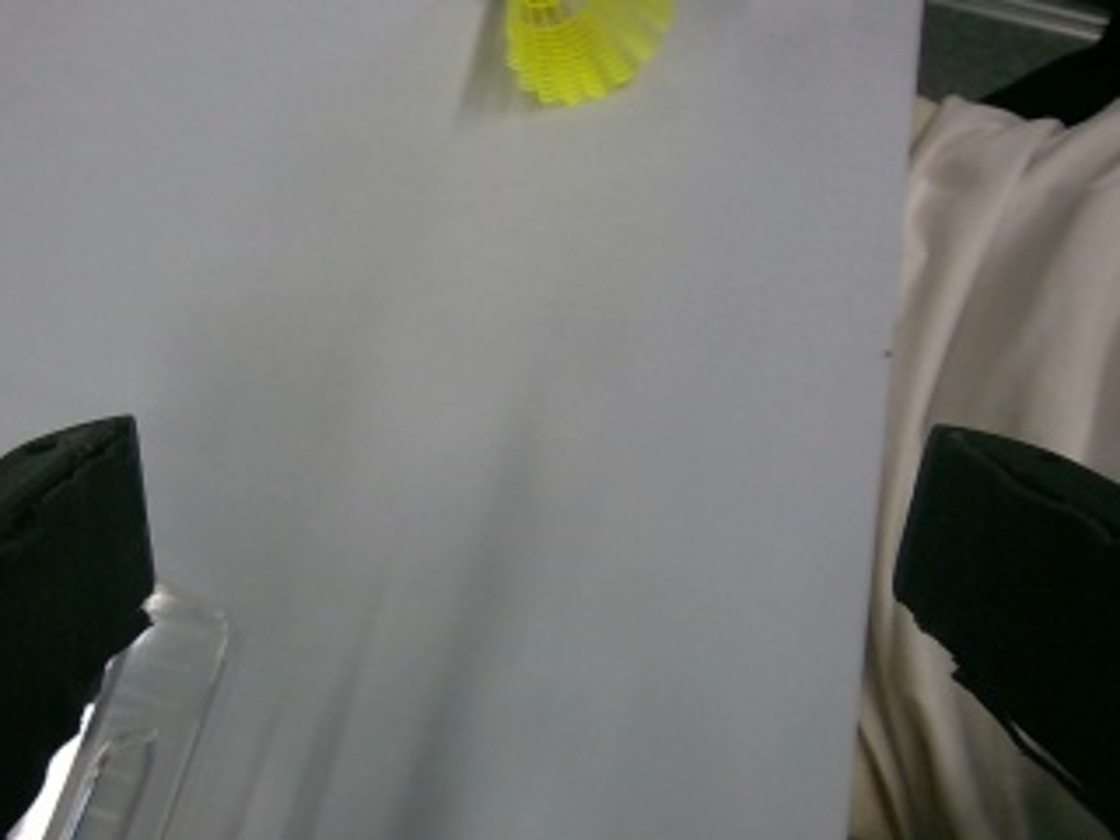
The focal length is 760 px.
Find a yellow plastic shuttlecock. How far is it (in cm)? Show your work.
Pixel: (582, 43)
Edge pixels: (509, 52), (652, 52)
Size in the image = 652 − 509 = 143 px
Real size ≈ 5.4 cm
Depth = focal length × real size / size in the image = 760 × 5.4 / 143 = 28.7 cm
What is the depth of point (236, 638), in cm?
22.5
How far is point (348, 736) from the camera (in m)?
0.22
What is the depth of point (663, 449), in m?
0.25
